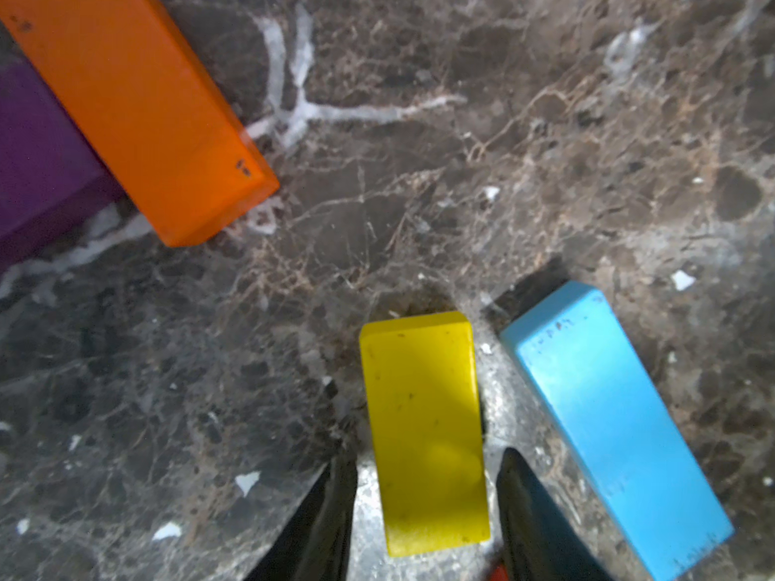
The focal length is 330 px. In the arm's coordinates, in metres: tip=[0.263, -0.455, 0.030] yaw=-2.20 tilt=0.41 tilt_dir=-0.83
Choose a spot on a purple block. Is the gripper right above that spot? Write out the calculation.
Purple block: pixel (33, 180)
Spot straight below the gripper: (421, 463)
Error right in the picture ≈ -0.091 m
Error up in the picture ≈ 0.072 m
Picture right, in the arm's axes = (cos(yaw), sin(yaw)) = (cos(-2.20), sin(-2.20)) = (-0.589, -0.808)
Picture up, in the arm's axes = (-sin(yaw), cos(yaw)) = (0.808, -0.589)
Move = error right × picture right + error up × picture up = -0.091 × (-0.589, -0.808) + 0.072 × (0.808, -0.589) = (0.112, 0.031) m
Target = tip + move = (0.263, -0.455) + (0.112, 0.031) = (0.375, -0.424) m
Length of the move = √(0.112² + 0.031²) = 0.116 m
Lined up (within 0.02 m)? 0.116 ≥ 0.02, so no
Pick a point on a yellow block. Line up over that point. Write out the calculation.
Yellow block: pixel (417, 352)
Spot straight below the gripper: (421, 463)
Error right in the picture ≈ -0.001 m
Error up in the picture ≈ 0.032 m
Picture right, in the arm's axes = (cos(yaw), sin(yaw)) = (cos(-2.20), sin(-2.20)) = (-0.589, -0.808)
Picture up, in the arm's axes = (-sin(yaw), cos(yaw)) = (0.808, -0.589)
Move = error right × picture right + error up × picture up = -0.001 × (-0.589, -0.808) + 0.032 × (0.808, -0.589) = (0.026, -0.018) m
Target = tip + move = (0.263, -0.455) + (0.026, -0.018) = (0.289, -0.473) m
Length of the move = √(0.026² + (-0.018)²) = 0.032 m
Lined up to begin with (within 0.02 m)? 0.032 ≥ 0.02, so no
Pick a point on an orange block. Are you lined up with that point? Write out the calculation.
Orange block: pixel (99, 38)
Spot straight below the gripper: (421, 463)
Error right in the picture ≈ -0.074 m
Error up in the picture ≈ 0.102 m
Picture right, in the arm's axes = (cos(yaw), sin(yaw)) = (cos(-2.20), sin(-2.20)) = (-0.589, -0.808)
Picture up, in the arm's axes = (-sin(yaw), cos(yaw)) = (0.808, -0.589)
Move = error right × picture right + error up × picture up = -0.074 × (-0.589, -0.808) + 0.102 × (0.808, -0.589) = (0.126, 0.000) m
Target = tip + move = (0.263, -0.455) + (0.126, 0.000) = (0.389, -0.455) m
Length of the move = √(0.126² + 0.000²) = 0.126 m
Lined up (within 0.02 m)? 0.126 ≥ 0.02, so no
